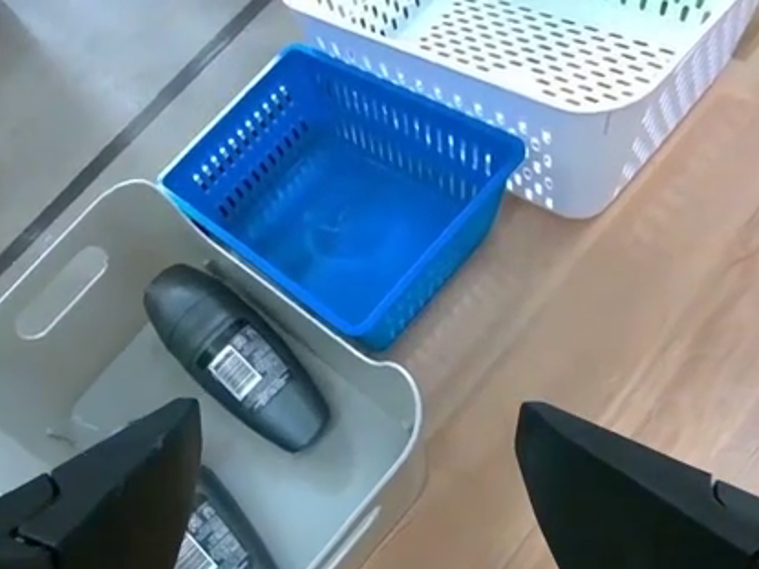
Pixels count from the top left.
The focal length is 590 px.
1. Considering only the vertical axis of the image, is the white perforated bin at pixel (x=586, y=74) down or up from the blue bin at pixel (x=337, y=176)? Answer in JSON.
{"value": "up"}
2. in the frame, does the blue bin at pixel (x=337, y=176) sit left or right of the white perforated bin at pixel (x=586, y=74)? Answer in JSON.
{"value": "left"}
